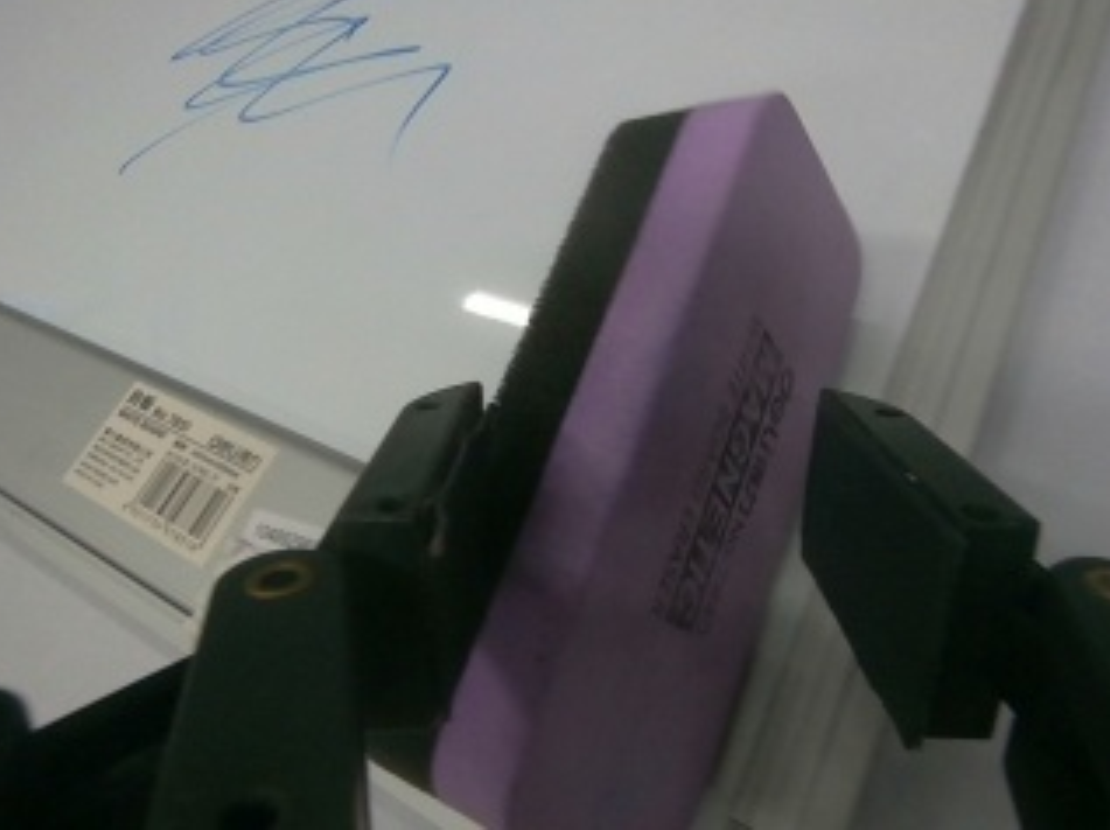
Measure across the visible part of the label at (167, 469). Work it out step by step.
True size ~ 3.0 cm
Edges: (136, 523), (202, 412)
Apparent size = sqrt((202 - 136)**2 + (523 - 412)**2) = 129 px
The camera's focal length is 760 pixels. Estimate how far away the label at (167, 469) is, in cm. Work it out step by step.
Depth = focal length * true size / apparent size = 760 * 3.0 / 129 = 17.7 cm
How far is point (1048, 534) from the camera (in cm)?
13.6
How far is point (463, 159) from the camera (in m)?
0.21
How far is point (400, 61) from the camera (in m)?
0.24
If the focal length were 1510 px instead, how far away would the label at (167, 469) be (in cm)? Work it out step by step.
Depth = focal length * true size / apparent size = 1510 * 3.0 / 129 = 35.1 cm
